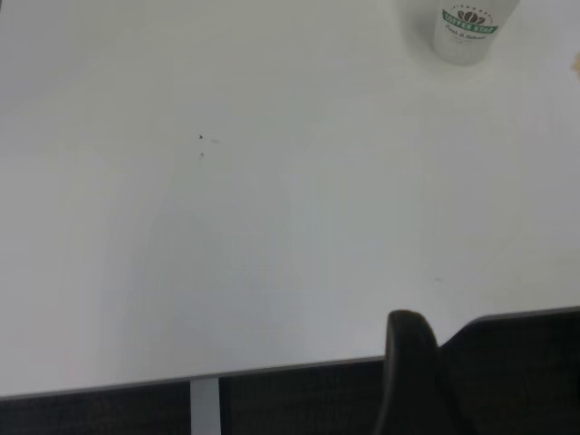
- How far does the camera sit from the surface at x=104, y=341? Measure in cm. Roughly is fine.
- Roughly 48 cm
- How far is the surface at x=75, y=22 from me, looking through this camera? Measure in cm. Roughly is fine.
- Roughly 63 cm
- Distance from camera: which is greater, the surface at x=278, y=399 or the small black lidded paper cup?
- No small black lidded paper cup visible
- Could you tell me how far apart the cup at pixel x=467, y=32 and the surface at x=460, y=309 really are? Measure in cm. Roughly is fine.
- Roughly 27 cm
